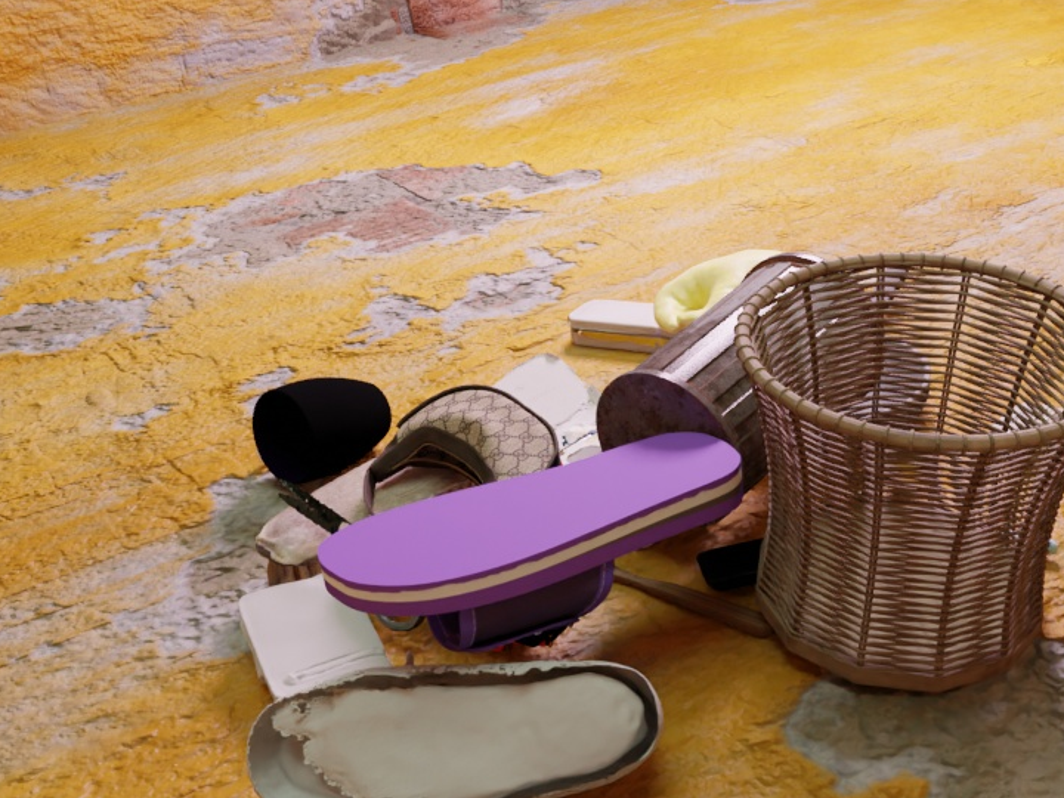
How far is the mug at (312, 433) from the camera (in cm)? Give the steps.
Opposite edges: (251, 426), (390, 426)
True size parallel to the image plane ≈ 12.0 cm
Size in the image = 390 − 251 = 139 px
Focal length ≈ 1360 px
Distance from the camera = focal length × true size / size in the image = 1360 × 12.0 / 139 = 117.4 cm
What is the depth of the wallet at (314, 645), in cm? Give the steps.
Opposite edges: (252, 652), (370, 618)
True size parallel to the image plane ≈ 8.3 cm
Size in the image = √((370 − 252)² + (652 − 618)²) = 123 px
Distance from the camera = focal length × true size / size in the image = 1360 × 8.3 / 123 = 91.8 cm
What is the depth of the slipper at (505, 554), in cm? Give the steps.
Opposite edges: (329, 592), (741, 479)
True size parallel to the image plane ≈ 26.4 cm
Size in the image = √((741 − 329)² + (592 − 479)²) = 427 px
Distance from the camera = focal length × true size / size in the image = 1360 × 26.4 / 427 = 84.1 cm
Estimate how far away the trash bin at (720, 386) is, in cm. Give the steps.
Opposite edges: (802, 252), (743, 492)
True size parallel to the image plane ≈ 18.1 cm
Size in the image = √((802 − 743)² + (492 − 252)²) = 247 px
Distance from the camera = focal length × true size / size in the image = 1360 × 18.1 / 247 = 99.7 cm
